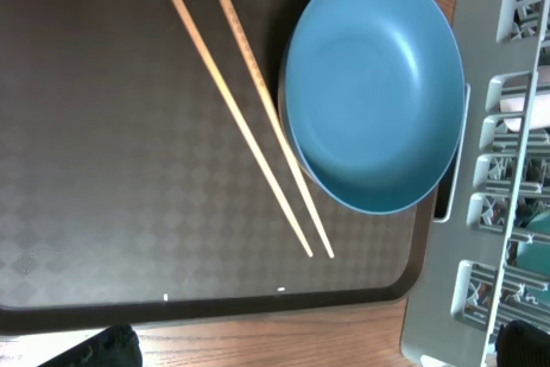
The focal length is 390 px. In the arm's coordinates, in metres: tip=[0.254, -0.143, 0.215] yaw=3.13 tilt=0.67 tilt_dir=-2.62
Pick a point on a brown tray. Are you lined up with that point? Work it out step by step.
Brown tray: pixel (107, 210)
Going straight down, the gripper lands at: (139, 217)
Offset right in the image ≈ -0.021 m
Offset up in the image ≈ 0.007 m
Image right, in the arm's axes = (cos(yaw), sin(yaw)) = (cos(3.13), sin(3.13)) = (-1.000, 0.012)
Image up, in the arm's axes = (-sin(yaw), cos(yaw)) = (-0.012, -1.000)
Move = offset right × image right + offset up × image up = -0.021 × (-1.000, 0.012) + 0.007 × (-0.012, -1.000) = (0.021, -0.007) m
Goal = tip + move = (0.254, -0.143) + (0.021, -0.007) = (0.275, -0.150) m
Distance to move = √(0.021² + (-0.007)²) = 0.022 m
Lined up (within 0.02 m)? 0.022 ≥ 0.02, so no
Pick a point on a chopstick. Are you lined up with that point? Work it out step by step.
Chopstick: pixel (200, 42)
Going straight down, the gripper lands at: (139, 217)
Offset right in the image ≈ 0.047 m
Offset up in the image ≈ 0.130 m
Image right, in the arm's axes = (cos(yaw), sin(yaw)) = (cos(3.13), sin(3.13)) = (-1.000, 0.012)
Image up, in the arm's axes = (-sin(yaw), cos(yaw)) = (-0.012, -1.000)
Move = offset right × image right + offset up × image up = 0.047 × (-1.000, 0.012) + 0.130 × (-0.012, -1.000) = (-0.049, -0.129) m
Goal = tip + move = (0.254, -0.143) + (-0.049, -0.129) = (0.205, -0.272) m
Distance to move = √((-0.049)² + (-0.129)²) = 0.138 m
Lined up (within 0.02 m)? 0.138 ≥ 0.02, so no
